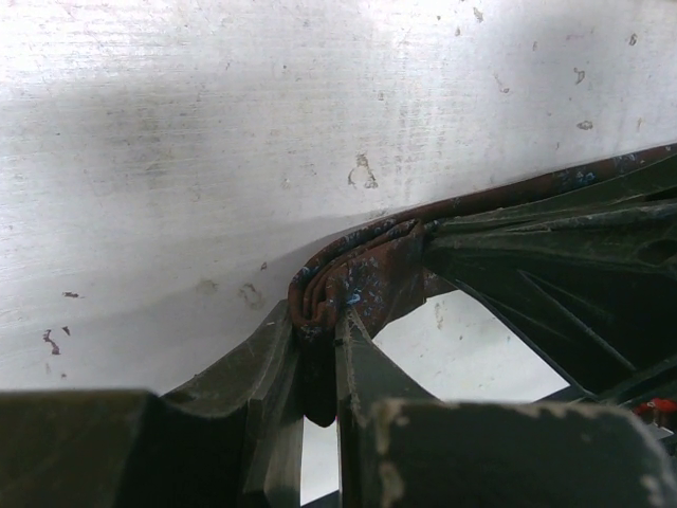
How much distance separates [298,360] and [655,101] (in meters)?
0.24

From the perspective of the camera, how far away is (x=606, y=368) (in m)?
0.15

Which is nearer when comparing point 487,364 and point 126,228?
point 126,228

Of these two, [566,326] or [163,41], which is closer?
[163,41]

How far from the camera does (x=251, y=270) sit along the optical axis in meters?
0.16

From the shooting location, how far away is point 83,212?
130mm

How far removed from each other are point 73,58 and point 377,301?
0.11 m

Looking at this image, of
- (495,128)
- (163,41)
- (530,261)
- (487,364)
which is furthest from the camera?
(487,364)

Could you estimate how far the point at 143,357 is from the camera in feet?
0.50

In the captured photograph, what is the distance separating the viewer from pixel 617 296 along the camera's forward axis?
0.449ft

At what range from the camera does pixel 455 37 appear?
17.1 cm

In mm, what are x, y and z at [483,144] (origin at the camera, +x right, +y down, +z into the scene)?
(61, -46, 192)

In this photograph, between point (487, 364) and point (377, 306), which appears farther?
point (487, 364)

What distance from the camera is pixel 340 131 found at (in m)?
0.16

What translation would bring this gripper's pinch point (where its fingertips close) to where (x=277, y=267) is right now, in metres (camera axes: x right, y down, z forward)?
(-0.016, -0.014, 0.015)

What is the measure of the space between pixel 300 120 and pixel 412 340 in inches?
4.31

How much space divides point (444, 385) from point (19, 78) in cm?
20.6

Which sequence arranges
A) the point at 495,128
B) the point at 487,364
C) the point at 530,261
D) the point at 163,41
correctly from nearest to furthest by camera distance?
the point at 163,41 < the point at 530,261 < the point at 495,128 < the point at 487,364

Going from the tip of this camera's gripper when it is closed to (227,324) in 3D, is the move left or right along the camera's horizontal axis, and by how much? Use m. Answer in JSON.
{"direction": "left", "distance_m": 0.033}

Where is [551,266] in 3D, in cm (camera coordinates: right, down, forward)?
(6.7, 0.4, 14.4)

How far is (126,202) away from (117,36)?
4.5cm

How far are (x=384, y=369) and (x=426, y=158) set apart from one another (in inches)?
4.45

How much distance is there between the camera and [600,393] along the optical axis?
155mm

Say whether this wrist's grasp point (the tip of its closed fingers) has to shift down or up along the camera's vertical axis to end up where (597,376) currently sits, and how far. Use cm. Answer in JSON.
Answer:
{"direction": "down", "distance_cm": 2.3}

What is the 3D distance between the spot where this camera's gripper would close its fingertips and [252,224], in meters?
0.04

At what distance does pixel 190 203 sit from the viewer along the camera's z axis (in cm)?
14.4

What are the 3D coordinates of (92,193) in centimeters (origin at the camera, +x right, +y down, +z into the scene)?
(-7.1, -1.7, 13.0)
